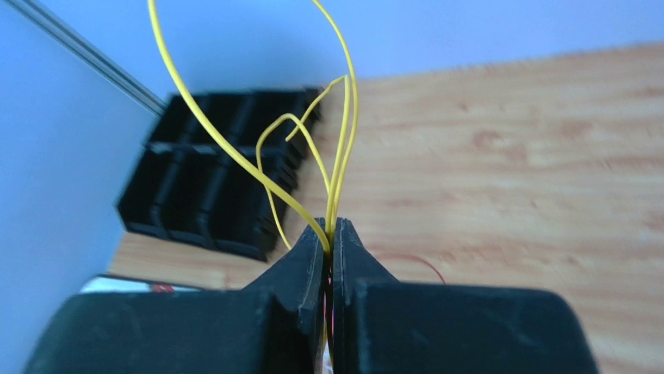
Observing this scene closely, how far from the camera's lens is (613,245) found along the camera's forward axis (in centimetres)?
42.8

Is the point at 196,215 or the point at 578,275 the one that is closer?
the point at 578,275

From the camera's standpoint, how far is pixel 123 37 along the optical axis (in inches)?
27.61

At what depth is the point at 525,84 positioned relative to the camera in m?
0.563

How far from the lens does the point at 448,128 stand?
1.909ft

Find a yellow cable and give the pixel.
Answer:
[342, 160]

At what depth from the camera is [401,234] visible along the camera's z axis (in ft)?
1.754

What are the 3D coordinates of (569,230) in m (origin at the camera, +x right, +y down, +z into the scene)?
(0.307, 0.056, 0.453)

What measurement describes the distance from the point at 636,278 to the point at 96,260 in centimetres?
95.6

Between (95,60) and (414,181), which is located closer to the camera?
(414,181)

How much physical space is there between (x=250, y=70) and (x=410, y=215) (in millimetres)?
446

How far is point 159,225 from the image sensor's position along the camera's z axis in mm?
652

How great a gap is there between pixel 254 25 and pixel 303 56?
0.103 m

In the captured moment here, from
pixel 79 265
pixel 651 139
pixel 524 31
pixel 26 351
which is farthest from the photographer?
pixel 79 265

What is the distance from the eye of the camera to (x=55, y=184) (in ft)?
2.303

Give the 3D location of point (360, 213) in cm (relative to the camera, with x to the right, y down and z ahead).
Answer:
(4.6, 4.4, 57.5)

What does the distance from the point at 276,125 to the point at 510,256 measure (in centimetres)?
43.3

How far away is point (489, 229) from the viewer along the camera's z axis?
19.31 inches
